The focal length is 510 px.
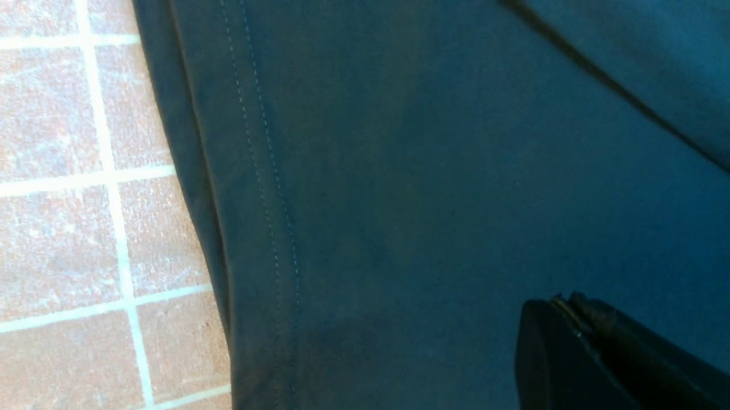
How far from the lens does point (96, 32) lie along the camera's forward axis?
153mm

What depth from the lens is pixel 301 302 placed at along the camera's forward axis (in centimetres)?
18.0

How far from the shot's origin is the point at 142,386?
6.50 inches

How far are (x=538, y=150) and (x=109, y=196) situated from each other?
0.160 metres

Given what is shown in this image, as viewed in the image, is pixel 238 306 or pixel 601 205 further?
pixel 601 205

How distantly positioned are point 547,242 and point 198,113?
147 millimetres

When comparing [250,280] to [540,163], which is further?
[540,163]

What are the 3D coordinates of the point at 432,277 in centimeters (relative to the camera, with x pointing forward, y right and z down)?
(19.9, 2.5, 2.5)

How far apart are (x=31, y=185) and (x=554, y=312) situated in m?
0.145

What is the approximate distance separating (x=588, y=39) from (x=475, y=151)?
70 mm

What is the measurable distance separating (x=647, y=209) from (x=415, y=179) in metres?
0.118

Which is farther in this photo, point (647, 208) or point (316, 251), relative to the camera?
point (647, 208)

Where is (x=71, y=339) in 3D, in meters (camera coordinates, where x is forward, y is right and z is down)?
(0.156, -0.089, 0.039)

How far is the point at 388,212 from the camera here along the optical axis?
19.0 cm

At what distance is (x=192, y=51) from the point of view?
161 mm

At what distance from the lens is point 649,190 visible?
0.236 meters

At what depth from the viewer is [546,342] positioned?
9.8cm

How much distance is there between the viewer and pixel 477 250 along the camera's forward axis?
206 mm

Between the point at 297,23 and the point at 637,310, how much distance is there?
19.7 cm

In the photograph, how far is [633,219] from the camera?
23.4cm

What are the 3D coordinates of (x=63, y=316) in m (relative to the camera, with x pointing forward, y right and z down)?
(0.155, -0.091, 0.031)
